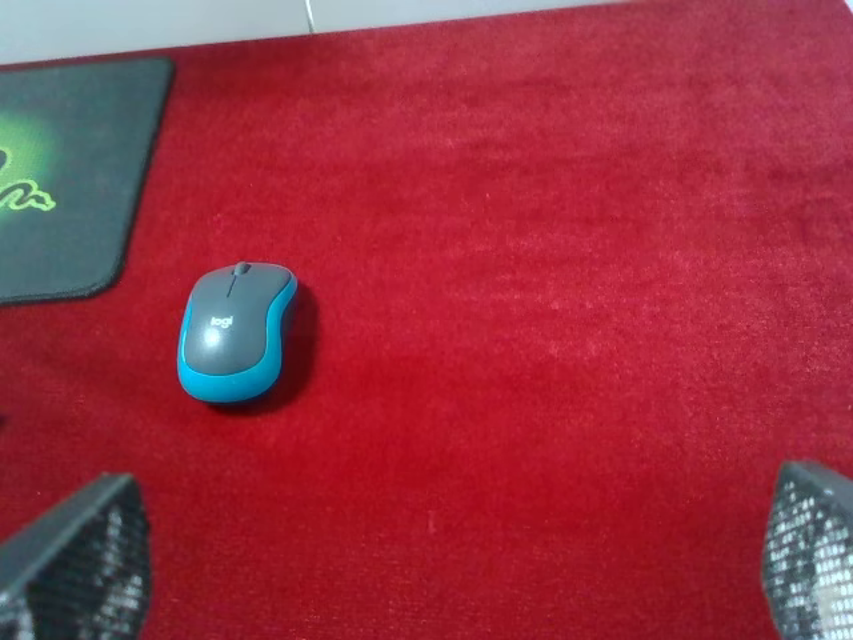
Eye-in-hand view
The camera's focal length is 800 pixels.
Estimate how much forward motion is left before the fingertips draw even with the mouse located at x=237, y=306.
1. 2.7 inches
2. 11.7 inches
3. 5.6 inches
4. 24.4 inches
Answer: 2
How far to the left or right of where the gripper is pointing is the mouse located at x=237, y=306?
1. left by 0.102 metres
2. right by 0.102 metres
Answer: 1
